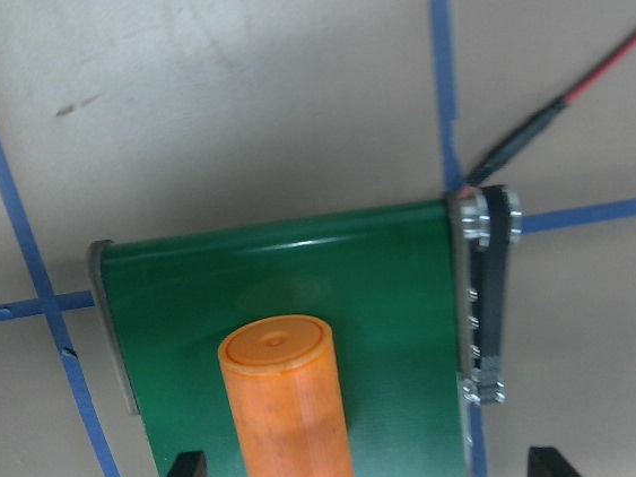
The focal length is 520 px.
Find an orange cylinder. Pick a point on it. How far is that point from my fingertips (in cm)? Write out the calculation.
Where the fingertips would meet: pixel (362, 461), depth ≈ 16.0 cm
Orange cylinder: pixel (279, 358), depth ≈ 19.2 cm
Forward = object depth − fingertip depth = 19.2 − 16.0 = 3.2 cm
Right of the fingertips ≈ -2.8 cm
Down from the fingertips ≈ -2.6 cm
Straight-line distance = √(forward² + right² + down²) = √(3.2² + (-2.8)² + (-2.6)²) = 5.0 cm
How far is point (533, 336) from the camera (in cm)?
31.0
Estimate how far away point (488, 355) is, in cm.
25.6
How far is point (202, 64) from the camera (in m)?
0.264
